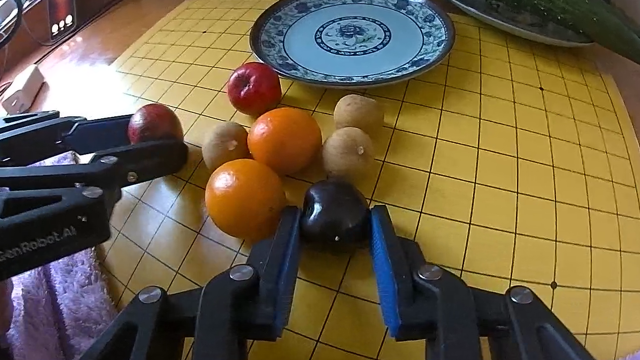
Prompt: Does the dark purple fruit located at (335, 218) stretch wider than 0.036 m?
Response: Nope.

